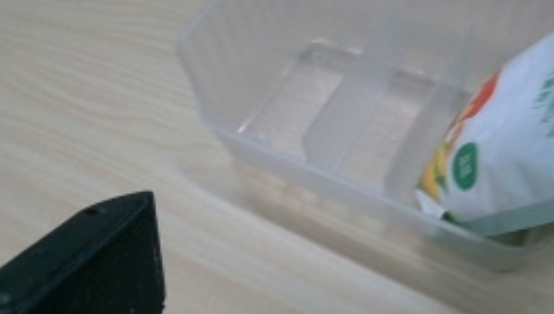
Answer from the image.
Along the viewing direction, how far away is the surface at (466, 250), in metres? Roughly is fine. Approximately 0.27 metres.
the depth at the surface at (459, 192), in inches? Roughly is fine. Roughly 9 inches from the viewpoint.
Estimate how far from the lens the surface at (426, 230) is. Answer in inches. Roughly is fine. About 11 inches from the camera.
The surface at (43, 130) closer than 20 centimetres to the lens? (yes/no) No
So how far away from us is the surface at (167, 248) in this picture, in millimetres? Roughly 326 millimetres.
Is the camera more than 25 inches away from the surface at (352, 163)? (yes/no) No
